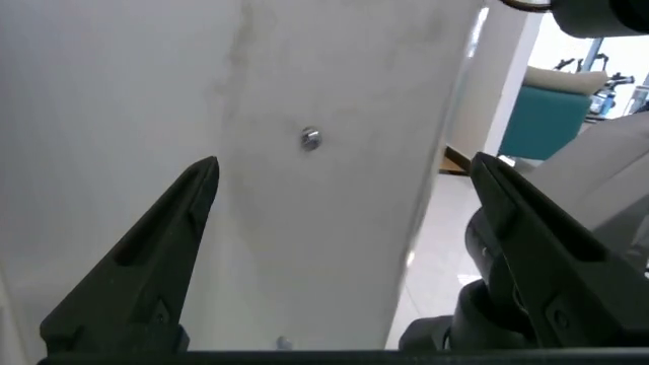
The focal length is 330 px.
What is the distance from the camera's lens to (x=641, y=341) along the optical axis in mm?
63

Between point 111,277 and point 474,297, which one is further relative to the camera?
point 474,297

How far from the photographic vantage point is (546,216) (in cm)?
9.3

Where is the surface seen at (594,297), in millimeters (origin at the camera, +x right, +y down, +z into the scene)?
(58, 23, 69)

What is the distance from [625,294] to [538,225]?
0.077 feet

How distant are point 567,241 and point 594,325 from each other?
23 mm

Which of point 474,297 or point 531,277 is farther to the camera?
point 474,297

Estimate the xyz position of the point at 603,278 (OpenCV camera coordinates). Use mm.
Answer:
(63, 20, 73)

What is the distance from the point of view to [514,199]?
3.92 inches

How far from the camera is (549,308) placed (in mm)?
85

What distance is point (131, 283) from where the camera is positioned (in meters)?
0.072

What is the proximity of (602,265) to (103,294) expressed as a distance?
112 millimetres

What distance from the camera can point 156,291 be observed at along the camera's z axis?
0.253 ft

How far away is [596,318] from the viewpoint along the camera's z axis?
6.9 centimetres

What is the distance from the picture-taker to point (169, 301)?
85mm
